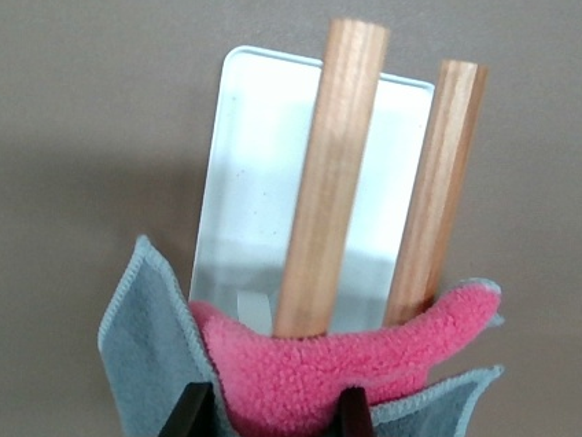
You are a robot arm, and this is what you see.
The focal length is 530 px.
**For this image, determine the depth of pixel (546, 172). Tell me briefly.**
About 27.1 centimetres from the camera.

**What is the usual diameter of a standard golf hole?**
4.25 inches (about 10.8 cm)

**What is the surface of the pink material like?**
It has a fuzzy, looped texture like a soft towel.

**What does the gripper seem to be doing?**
Picking up or moving a cloth

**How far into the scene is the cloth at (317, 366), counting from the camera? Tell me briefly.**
Approximately 14.1 centimetres.

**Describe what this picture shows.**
Dark gripper fingers are at a pink and grey-blue fuzzy cloth, with two wooden sticks and a white tray-like object on a brownish-grey surface.

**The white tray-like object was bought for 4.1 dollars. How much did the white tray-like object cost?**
4.1 dollars

